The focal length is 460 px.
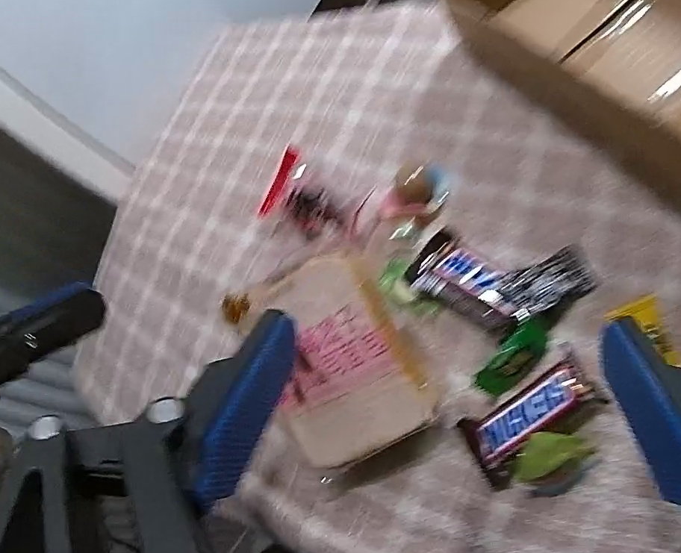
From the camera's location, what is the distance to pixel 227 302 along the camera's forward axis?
252 mm

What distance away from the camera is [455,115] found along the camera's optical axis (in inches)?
11.54

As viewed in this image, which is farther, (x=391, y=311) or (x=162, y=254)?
(x=162, y=254)

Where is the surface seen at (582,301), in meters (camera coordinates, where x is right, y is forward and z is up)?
(0.125, 0.219, -0.017)

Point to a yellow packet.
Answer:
(648, 322)

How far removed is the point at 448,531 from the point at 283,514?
0.11 m

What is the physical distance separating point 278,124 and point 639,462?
0.36m

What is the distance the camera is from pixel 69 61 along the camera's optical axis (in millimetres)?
386

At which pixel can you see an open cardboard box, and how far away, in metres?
(652, 53), 0.224 metres

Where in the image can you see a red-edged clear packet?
[300, 190]

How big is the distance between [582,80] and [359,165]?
16.9 centimetres

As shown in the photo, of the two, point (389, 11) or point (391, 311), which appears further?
point (389, 11)

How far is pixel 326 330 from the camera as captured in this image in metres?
0.23

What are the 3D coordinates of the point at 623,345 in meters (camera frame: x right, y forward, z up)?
(0.061, 0.088, -0.018)

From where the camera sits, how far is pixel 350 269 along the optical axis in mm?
235

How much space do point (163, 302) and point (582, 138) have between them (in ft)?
1.15

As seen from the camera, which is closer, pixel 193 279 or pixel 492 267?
pixel 492 267

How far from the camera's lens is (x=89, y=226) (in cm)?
57.7

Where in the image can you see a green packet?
(512, 360)

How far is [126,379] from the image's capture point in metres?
0.38

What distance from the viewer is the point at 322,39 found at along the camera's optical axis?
38.9 cm
